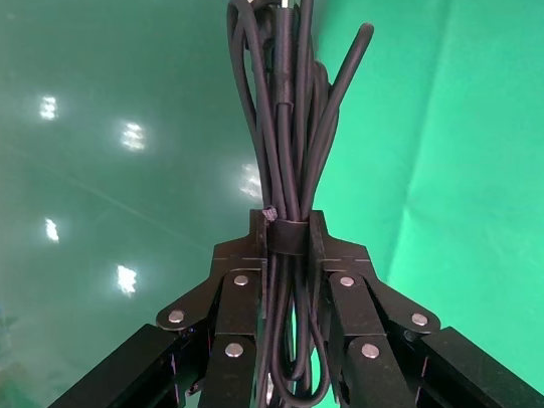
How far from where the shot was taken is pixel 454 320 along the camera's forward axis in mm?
382

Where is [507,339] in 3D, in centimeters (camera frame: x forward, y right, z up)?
(36.0, 19.5, -11.2)

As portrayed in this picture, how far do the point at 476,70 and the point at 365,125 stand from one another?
9.6 cm

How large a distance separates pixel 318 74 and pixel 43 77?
2.116 ft

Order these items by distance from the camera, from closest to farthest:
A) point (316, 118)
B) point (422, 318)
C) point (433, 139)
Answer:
point (422, 318) → point (316, 118) → point (433, 139)

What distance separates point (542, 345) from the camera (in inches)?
13.61

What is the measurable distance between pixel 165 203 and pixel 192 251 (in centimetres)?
7.2

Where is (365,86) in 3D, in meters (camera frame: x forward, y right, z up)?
(0.383, 0.081, 0.101)

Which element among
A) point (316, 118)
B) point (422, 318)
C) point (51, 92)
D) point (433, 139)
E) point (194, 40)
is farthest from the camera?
point (51, 92)

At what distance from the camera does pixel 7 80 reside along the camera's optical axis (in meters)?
0.730

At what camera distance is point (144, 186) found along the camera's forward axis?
1.912ft

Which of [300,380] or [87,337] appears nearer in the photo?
[300,380]

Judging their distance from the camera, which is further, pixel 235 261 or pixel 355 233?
pixel 355 233

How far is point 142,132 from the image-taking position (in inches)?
22.09

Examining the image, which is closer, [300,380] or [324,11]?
[300,380]

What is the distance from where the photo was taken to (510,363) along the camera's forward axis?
1.190 feet

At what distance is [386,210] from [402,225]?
0.019m

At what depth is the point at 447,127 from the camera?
13.87 inches

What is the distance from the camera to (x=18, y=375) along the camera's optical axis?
3.295ft

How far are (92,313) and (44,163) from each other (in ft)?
0.869

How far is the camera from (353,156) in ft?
1.323

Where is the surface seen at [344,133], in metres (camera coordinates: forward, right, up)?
(0.404, 0.066, 0.064)

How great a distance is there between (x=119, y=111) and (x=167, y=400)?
540 mm
